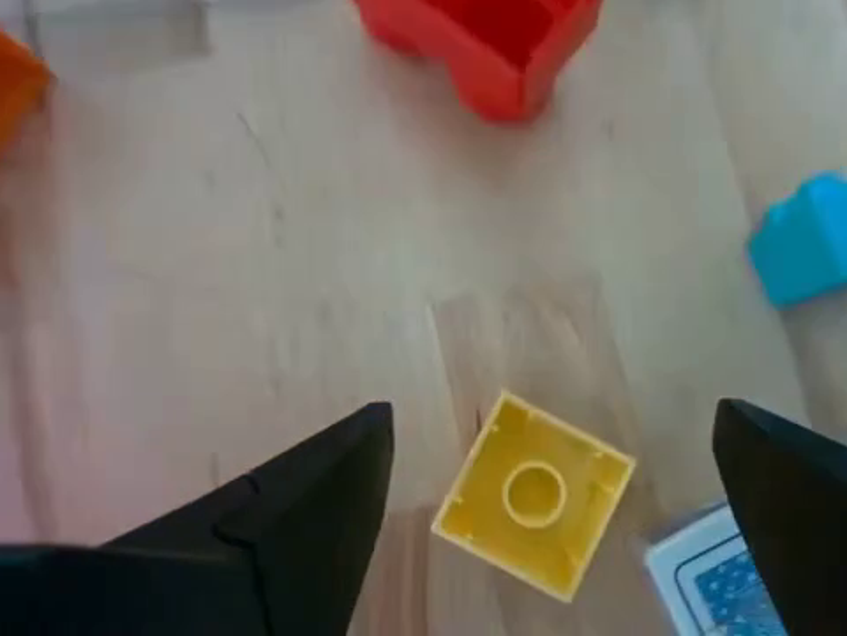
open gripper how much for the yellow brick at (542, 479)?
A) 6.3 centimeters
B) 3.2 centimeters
B
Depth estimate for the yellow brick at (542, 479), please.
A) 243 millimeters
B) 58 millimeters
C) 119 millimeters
C
